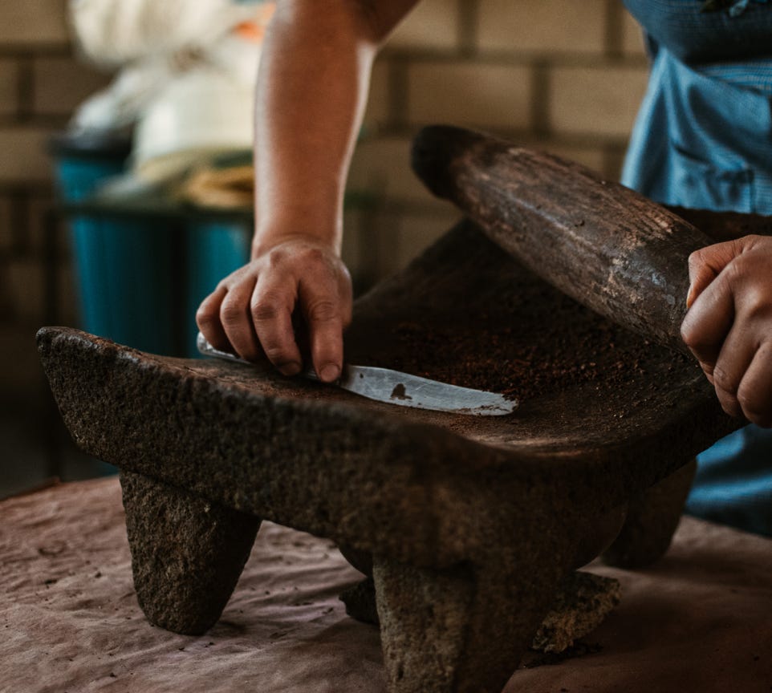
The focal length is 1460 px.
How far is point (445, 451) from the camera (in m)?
0.884
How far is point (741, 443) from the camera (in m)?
1.267
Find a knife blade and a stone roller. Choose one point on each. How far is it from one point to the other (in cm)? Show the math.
Knife blade: pixel (400, 387), depth ~ 102.0 cm
Stone roller: pixel (569, 226), depth ~ 106.1 cm
Difference in the image plane ~ 16.9 cm
Depth difference = 106.1 - 102.0 = 4.1 cm
Total distance = sqrt(difference in the image plane**2 + depth difference**2) = sqrt(16.9**2 + 4.1**2) = 17.4 cm
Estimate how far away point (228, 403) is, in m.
0.921
